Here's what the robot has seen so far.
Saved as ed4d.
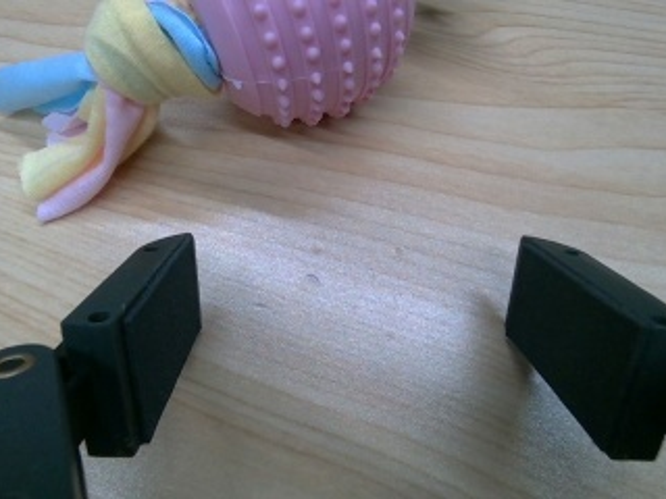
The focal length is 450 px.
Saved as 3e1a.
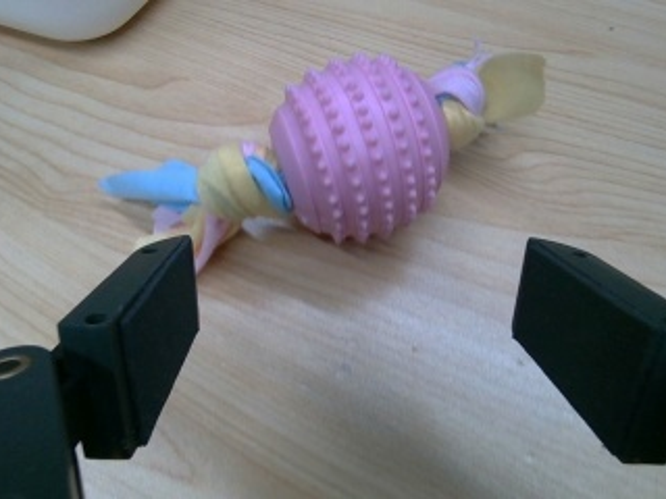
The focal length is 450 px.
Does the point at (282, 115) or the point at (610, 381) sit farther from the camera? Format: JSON {"value": "point at (282, 115)"}
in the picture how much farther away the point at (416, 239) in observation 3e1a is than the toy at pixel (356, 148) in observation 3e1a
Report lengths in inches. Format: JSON {"value_in": 1.8}
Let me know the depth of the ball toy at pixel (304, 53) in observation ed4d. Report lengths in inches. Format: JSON {"value_in": 3.8}
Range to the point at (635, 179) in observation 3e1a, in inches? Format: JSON {"value_in": 7.0}
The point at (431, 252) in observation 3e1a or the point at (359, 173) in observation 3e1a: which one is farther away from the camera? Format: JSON {"value": "point at (431, 252) in observation 3e1a"}
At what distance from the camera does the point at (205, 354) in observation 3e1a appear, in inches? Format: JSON {"value_in": 5.7}
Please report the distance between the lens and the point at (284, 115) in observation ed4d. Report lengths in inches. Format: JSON {"value_in": 4.4}
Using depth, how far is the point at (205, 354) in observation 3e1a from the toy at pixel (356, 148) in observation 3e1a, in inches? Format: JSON {"value_in": 3.2}
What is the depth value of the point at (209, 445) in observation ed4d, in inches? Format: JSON {"value_in": 3.6}
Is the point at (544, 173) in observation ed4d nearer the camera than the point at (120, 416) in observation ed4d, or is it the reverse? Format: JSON {"value": "point at (120, 416) in observation ed4d"}
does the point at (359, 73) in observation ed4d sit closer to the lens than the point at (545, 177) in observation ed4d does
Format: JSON {"value": true}
